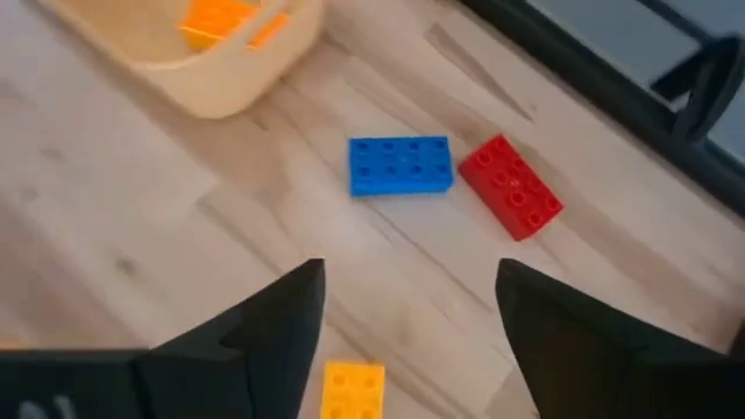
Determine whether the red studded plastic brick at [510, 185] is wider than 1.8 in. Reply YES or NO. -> NO
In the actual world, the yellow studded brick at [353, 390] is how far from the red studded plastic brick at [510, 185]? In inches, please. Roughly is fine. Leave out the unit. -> 6
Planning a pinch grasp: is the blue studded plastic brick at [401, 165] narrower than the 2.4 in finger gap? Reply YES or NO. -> YES
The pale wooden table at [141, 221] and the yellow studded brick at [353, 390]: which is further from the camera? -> pale wooden table
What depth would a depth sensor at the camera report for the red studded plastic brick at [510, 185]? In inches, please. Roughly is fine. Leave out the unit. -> 9
